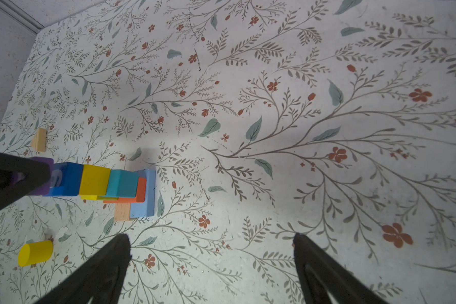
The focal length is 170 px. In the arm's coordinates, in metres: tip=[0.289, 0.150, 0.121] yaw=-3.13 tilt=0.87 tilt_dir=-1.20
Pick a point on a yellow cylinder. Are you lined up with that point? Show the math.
Yellow cylinder: pixel (36, 252)
Going straight down, the gripper lands at: (247, 226)
Gap right in the picture ~ -0.329 m
Gap up in the picture ~ -0.039 m
Picture right, in the arm's axes = (cos(yaw), sin(yaw)) = (cos(-3.13), sin(-3.13)) = (-1.000, -0.012)
Picture up, in the arm's axes = (-sin(yaw), cos(yaw)) = (0.012, -1.000)
Move = gap right * picture right + gap up * picture up = -0.329 * (-1.000, -0.012) + (-0.039) * (0.012, -1.000) = (0.329, 0.043) m
New position = tip + move = (0.289, 0.150) + (0.329, 0.043) = (0.618, 0.193) m
Distance to move = sqrt(0.329**2 + 0.043**2) = 0.332 m
Lined up (within 0.02 m)? 0.332 >= 0.02, so no
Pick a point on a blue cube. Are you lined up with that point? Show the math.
Blue cube: pixel (122, 180)
Going straight down, the gripper lands at: (247, 226)
Gap right in the picture ~ -0.131 m
Gap up in the picture ~ 0.049 m
Picture right, in the arm's axes = (cos(yaw), sin(yaw)) = (cos(-3.13), sin(-3.13)) = (-1.000, -0.012)
Picture up, in the arm's axes = (-sin(yaw), cos(yaw)) = (0.012, -1.000)
Move = gap right * picture right + gap up * picture up = -0.131 * (-1.000, -0.012) + 0.049 * (0.012, -1.000) = (0.132, -0.047) m
New position = tip + move = (0.289, 0.150) + (0.132, -0.047) = (0.421, 0.103) m
Distance to move = sqrt(0.132**2 + (-0.047)**2) = 0.140 m
Lined up (within 0.02 m)? 0.140 >= 0.02, so no
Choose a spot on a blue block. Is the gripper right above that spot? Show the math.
Blue block: pixel (66, 173)
Going straight down, the gripper lands at: (247, 226)
Gap right in the picture ~ -0.146 m
Gap up in the picture ~ 0.048 m
Picture right, in the arm's axes = (cos(yaw), sin(yaw)) = (cos(-3.13), sin(-3.13)) = (-1.000, -0.012)
Picture up, in the arm's axes = (-sin(yaw), cos(yaw)) = (0.012, -1.000)
Move = gap right * picture right + gap up * picture up = -0.146 * (-1.000, -0.012) + 0.048 * (0.012, -1.000) = (0.147, -0.046) m
New position = tip + move = (0.289, 0.150) + (0.147, -0.046) = (0.436, 0.104) m
Distance to move = sqrt(0.147**2 + (-0.046)**2) = 0.154 m
Lined up (within 0.02 m)? 0.154 >= 0.02, so no
